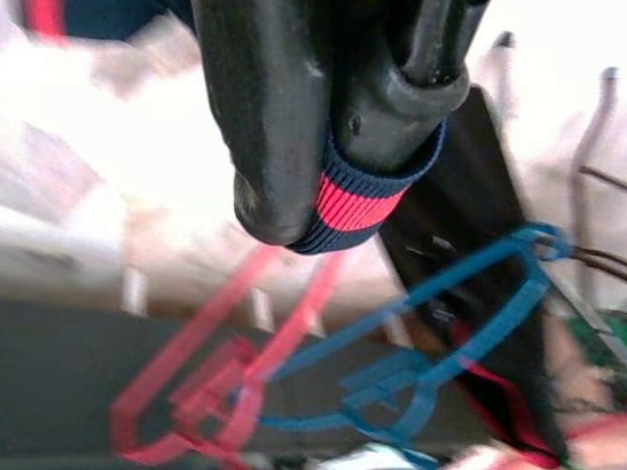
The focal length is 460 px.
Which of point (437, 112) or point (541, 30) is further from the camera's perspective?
point (541, 30)

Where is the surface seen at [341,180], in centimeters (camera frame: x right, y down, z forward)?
(0.4, -0.8, 7.0)

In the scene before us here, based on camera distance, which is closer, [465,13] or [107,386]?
[465,13]

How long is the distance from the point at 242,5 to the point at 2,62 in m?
0.977

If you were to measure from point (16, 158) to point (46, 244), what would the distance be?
0.942 feet

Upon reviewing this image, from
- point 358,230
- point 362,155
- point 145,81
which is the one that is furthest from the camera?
point 145,81

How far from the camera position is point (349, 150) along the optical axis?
67mm

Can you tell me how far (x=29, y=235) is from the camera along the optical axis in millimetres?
1130

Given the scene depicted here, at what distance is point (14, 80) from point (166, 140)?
0.296 metres

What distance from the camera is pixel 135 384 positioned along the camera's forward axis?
946mm

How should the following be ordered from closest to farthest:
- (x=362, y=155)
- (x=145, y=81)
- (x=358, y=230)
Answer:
(x=362, y=155), (x=358, y=230), (x=145, y=81)

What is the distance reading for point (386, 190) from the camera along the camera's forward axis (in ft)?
0.234

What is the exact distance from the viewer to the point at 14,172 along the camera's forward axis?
3.231ft

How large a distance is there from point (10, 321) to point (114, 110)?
18.86 inches

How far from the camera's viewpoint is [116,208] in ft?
3.677

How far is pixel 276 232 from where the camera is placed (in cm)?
8.2

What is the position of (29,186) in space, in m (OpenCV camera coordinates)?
(-0.645, -0.110, 1.017)

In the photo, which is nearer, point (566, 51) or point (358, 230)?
point (358, 230)

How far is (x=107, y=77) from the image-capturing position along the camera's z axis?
0.876 meters

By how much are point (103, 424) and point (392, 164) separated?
0.986 m

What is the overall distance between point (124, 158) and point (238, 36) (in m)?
1.040

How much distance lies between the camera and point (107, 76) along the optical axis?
2.867 feet

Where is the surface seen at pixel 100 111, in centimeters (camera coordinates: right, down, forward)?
(-43.3, -25.0, 92.2)
